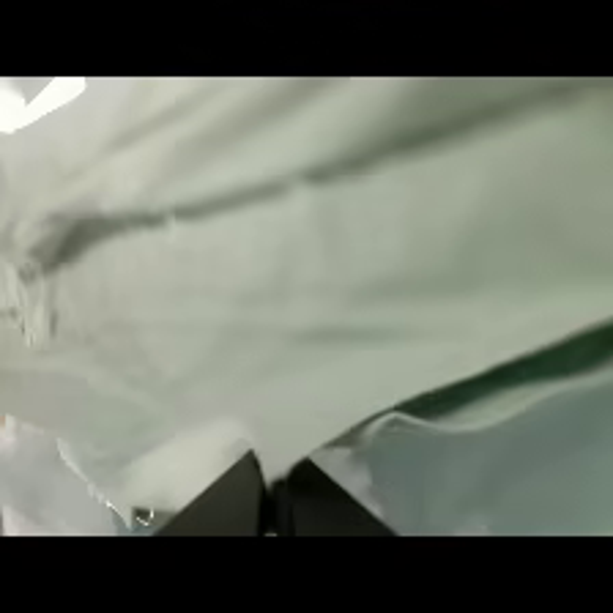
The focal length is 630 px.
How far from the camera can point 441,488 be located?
299mm

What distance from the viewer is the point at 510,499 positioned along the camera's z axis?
0.272 m

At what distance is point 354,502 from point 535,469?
145 mm

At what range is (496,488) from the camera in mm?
277

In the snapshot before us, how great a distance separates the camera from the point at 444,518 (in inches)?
11.80

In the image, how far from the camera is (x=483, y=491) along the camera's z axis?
0.925ft

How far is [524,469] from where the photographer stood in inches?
10.44

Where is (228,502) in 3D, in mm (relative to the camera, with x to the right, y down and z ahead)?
(-9, 38, 147)

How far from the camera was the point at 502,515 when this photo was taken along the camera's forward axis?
276 mm

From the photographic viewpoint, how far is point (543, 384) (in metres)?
0.256

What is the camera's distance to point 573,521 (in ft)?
0.821

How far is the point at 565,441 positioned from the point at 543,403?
1.7 cm

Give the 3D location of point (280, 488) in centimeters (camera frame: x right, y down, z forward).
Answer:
(0.4, 4.2, 17.8)

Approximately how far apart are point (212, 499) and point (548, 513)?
0.172 meters

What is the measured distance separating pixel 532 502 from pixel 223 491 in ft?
0.549

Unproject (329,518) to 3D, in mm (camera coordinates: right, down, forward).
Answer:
(14, 39, 138)
